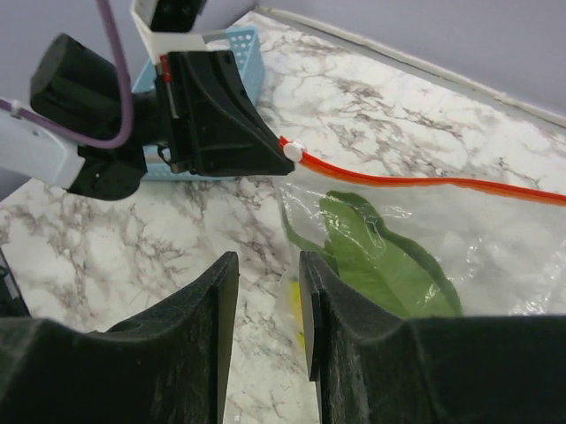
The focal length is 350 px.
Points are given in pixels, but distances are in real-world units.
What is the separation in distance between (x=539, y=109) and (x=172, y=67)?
1.687 ft

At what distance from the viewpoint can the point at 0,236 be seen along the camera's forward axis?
2.033ft

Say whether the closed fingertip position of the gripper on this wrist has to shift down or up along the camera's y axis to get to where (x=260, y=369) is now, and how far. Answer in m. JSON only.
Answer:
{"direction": "down", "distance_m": 0.165}

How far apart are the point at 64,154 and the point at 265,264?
267 millimetres

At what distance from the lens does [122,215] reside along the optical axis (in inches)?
22.77

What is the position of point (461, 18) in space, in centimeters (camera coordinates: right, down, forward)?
(26.0, -28.7, 50.7)

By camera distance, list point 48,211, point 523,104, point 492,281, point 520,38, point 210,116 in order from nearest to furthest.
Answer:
point 210,116 < point 492,281 < point 520,38 < point 523,104 < point 48,211

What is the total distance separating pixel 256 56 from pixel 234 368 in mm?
507

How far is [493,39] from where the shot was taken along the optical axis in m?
0.494

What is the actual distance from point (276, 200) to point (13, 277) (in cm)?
45.4

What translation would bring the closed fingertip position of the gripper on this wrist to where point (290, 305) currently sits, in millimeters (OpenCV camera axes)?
(14, 97, 288)

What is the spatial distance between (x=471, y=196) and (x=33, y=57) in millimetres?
751

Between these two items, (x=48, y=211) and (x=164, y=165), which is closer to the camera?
(x=164, y=165)

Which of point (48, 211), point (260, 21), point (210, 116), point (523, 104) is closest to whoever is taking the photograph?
point (210, 116)

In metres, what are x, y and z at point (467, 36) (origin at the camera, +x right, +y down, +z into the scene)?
(0.276, -0.267, 0.519)

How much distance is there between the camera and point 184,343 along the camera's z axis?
0.064m

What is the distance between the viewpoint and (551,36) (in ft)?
1.434

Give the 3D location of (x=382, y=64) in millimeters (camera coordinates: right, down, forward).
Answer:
(175, -266, 619)

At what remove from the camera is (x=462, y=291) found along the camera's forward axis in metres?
0.397

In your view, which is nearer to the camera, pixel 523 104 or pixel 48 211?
pixel 523 104

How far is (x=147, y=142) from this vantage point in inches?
13.36

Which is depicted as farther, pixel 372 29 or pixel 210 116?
pixel 372 29

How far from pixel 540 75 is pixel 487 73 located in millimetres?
75

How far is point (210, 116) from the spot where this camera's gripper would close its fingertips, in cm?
17.5

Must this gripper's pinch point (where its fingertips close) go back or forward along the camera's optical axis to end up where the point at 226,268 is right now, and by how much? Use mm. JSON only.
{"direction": "back", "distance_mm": 33}

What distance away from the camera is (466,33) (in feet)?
1.693

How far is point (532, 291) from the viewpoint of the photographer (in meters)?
0.377
